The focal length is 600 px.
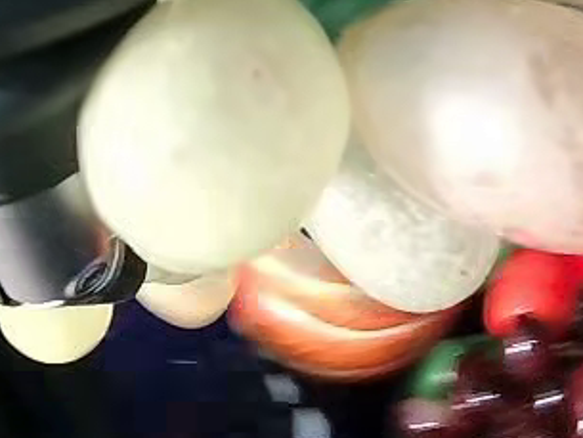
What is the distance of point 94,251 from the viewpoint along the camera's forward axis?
0.329 ft

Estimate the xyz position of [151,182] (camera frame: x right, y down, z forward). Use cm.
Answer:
(-1.7, -0.5, 7.6)

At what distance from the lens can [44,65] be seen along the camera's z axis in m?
0.067

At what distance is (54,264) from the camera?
0.098m

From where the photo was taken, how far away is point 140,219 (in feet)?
0.259

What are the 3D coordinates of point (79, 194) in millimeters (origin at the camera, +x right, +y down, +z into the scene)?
(-31, -4, 93)

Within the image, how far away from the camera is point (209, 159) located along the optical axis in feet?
0.248

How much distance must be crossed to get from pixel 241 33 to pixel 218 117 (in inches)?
0.43

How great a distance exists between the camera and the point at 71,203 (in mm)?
92

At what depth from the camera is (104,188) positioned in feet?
0.258

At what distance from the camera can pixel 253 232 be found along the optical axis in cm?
8.2

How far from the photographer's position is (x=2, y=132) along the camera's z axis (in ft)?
0.227

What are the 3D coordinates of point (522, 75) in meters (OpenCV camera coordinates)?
(0.032, -0.020, 0.080)
